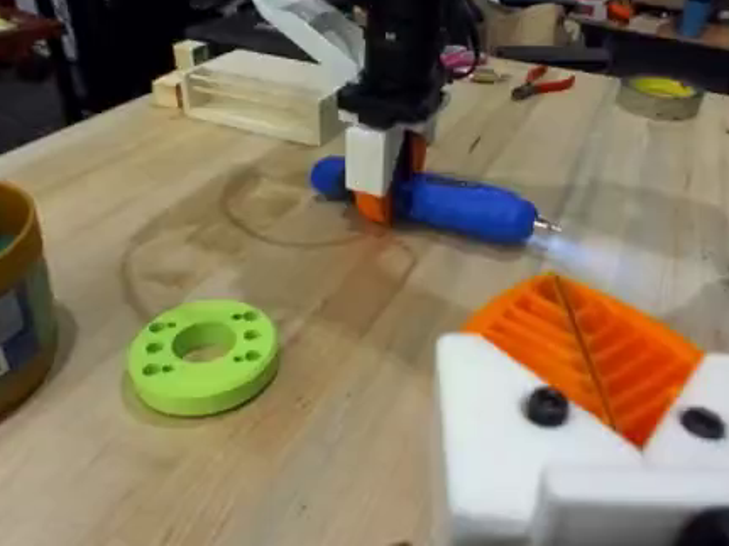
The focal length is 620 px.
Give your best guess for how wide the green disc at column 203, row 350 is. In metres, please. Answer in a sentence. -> The green disc at column 203, row 350 measures 0.085 m across.
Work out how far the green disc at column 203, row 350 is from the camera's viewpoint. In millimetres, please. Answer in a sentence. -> Along the camera's viewing axis, the green disc at column 203, row 350 is 394 mm out.
